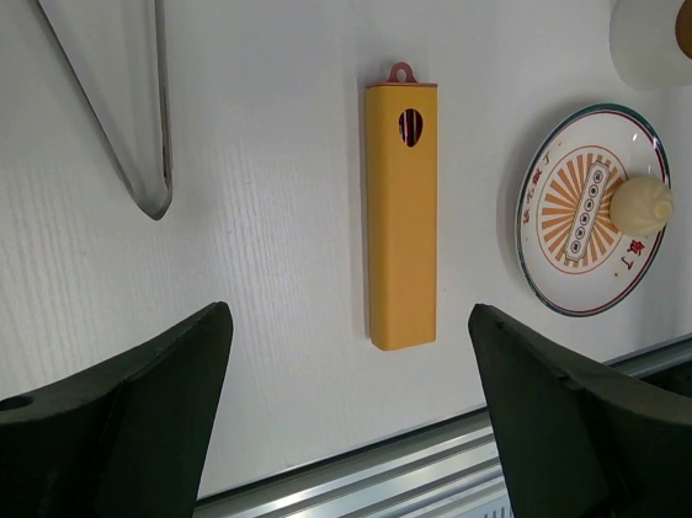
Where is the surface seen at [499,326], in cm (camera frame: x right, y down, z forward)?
(4.0, 1.8, 12.4)

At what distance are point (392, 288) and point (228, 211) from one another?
0.13m

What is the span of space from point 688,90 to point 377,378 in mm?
441

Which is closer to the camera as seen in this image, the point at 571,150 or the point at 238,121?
the point at 238,121

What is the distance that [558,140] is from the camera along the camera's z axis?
41.2 cm

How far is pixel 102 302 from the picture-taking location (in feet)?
1.02

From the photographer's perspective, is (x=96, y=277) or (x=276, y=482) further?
(x=276, y=482)

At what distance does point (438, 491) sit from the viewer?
1.512 feet

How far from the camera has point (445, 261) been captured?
1.340 feet

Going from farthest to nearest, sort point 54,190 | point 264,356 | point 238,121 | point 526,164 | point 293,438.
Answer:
point 526,164, point 293,438, point 264,356, point 238,121, point 54,190

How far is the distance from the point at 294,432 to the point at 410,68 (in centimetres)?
29.4

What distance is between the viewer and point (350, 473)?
16.36 inches

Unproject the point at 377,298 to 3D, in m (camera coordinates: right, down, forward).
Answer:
(0.025, 0.031, 0.374)

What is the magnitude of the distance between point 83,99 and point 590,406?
0.31m

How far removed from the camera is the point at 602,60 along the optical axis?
17.04 inches

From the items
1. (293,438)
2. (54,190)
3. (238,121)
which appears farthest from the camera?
(293,438)

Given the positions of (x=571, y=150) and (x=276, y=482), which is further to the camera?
(x=571, y=150)

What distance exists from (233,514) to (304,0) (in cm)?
38.4

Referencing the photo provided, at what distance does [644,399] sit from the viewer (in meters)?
0.08

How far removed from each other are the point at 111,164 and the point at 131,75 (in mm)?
55

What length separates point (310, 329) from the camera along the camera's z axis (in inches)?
14.65

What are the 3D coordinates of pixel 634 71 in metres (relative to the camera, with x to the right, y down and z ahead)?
(0.267, -0.173, 0.430)

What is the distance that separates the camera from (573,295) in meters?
0.46
